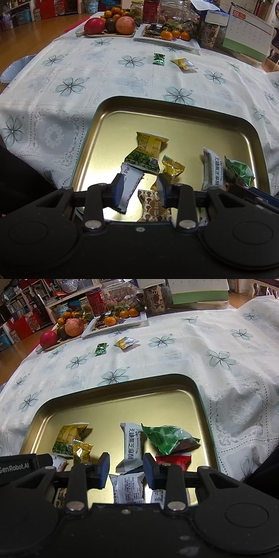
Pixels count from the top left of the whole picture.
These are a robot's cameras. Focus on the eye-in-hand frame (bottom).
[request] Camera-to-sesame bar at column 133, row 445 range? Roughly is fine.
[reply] Looks like 23 cm.
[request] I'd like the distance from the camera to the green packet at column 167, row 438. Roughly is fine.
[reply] Somewhere near 21 cm.
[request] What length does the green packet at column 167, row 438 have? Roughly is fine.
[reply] I make the green packet at column 167, row 438 about 7 cm.
